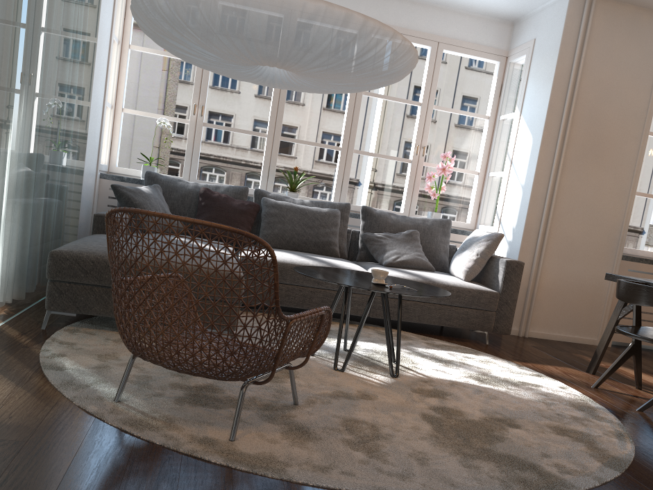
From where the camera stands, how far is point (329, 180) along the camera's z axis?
59.0m

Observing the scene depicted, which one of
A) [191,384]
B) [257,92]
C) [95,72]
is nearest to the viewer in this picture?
[191,384]

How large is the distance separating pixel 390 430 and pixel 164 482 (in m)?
0.97

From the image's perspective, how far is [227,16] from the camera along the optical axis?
8.70 ft

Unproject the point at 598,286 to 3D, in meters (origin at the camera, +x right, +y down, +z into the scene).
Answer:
(2.35, 0.36, 5.27)

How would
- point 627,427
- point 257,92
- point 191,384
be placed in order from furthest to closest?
point 257,92
point 627,427
point 191,384

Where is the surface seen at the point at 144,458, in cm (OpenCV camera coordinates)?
(-54, 63, 178)

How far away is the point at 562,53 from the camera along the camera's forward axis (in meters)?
5.03

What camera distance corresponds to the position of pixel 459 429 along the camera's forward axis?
246 centimetres

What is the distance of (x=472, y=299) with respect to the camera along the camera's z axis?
445 cm

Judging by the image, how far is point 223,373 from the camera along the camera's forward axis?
6.44 feet

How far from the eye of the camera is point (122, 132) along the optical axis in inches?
2366

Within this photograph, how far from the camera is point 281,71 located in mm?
3379

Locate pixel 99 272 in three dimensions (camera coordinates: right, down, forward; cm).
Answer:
(-113, 14, 305)

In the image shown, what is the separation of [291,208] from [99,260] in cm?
211

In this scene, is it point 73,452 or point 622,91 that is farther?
point 622,91

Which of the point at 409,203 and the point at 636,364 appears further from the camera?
the point at 409,203

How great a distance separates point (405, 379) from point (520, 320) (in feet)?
7.93

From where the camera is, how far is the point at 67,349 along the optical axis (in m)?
2.73

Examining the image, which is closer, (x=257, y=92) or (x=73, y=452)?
(x=73, y=452)

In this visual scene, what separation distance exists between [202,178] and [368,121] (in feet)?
55.7

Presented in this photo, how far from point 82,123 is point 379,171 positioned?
52.3m

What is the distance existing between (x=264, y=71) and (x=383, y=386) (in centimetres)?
178
